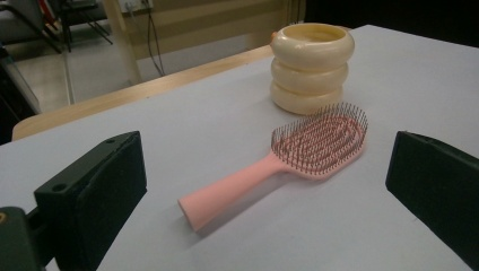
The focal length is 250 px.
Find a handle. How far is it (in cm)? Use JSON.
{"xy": [203, 204], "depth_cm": 20.3}
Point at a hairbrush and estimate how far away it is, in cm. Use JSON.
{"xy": [318, 143], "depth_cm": 27.9}
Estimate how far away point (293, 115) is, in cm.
34.4
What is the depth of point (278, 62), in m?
0.327
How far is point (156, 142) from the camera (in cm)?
31.1
